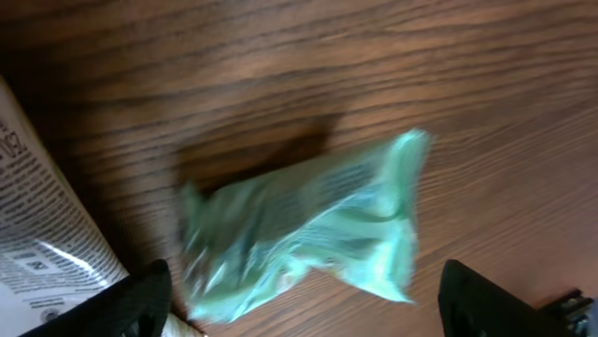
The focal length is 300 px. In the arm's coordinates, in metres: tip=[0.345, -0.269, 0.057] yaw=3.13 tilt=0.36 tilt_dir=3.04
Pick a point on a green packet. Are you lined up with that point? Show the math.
Green packet: at (320, 215)
Where the gripper would land: (271, 221)
Offset right in the image ≈ 0.017 m
Offset up in the image ≈ 0.004 m
Image right, in the arm's axes = (cos(yaw), sin(yaw)) = (cos(3.13), sin(3.13)) = (-1.000, 0.012)
Image up, in the arm's axes = (-sin(yaw), cos(yaw)) = (-0.012, -1.000)
Move = offset right × image right + offset up × image up = 0.017 × (-1.000, 0.012) + 0.004 × (-0.012, -1.000) = (-0.017, -0.004) m
Goal = tip + move = (0.345, -0.269) + (-0.017, -0.004) = (0.328, -0.273) m
Length of the move = √((-0.017)² + (-0.004)²) = 0.017 m
Lined up (within 0.02 m)? 0.017 < 0.02, so yes
